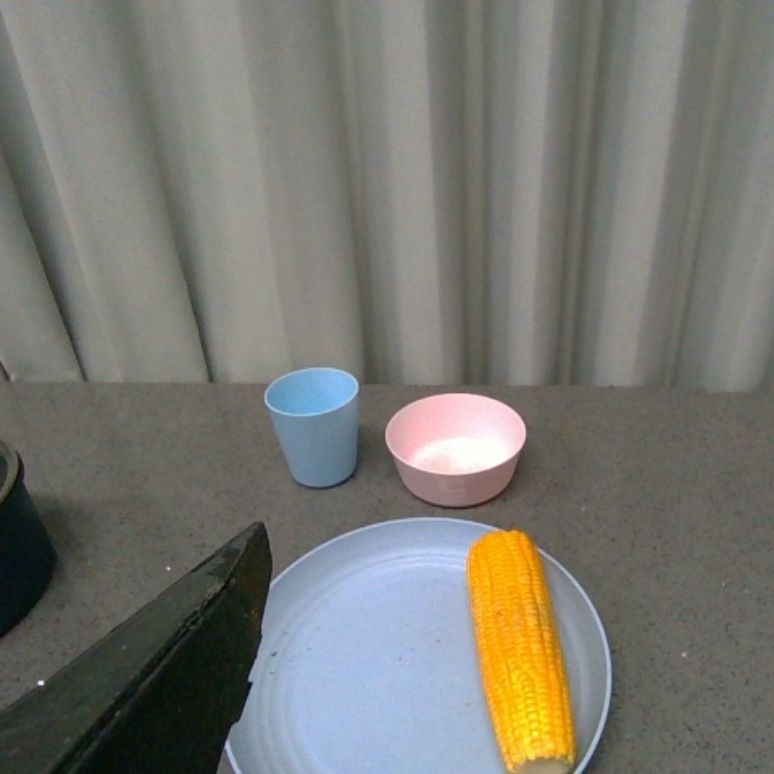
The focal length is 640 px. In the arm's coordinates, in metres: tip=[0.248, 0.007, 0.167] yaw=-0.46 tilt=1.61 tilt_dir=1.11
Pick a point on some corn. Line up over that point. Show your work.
Corn: pixel (513, 613)
Where the gripper would land: below the image
Gap right in the image: about 0.011 m
Gap up in the image: about 0.190 m
Image right, in the arm's axes = (cos(yaw), sin(yaw)) = (cos(-0.46), sin(-0.46)) = (0.896, -0.444)
Image up, in the arm's axes = (-sin(yaw), cos(yaw)) = (0.444, 0.896)
Move = gap right * image right + gap up * image up = 0.011 * (0.896, -0.444) + 0.190 * (0.444, 0.896) = (0.094, 0.165) m
Goal = tip + move = (0.248, 0.007) + (0.094, 0.165) = (0.342, 0.172) m
Length of the move = sqrt(0.094^2 + 0.165^2) = 0.190 m
Lined up before moving (within 0.02 m)? 0.190 >= 0.02, so no
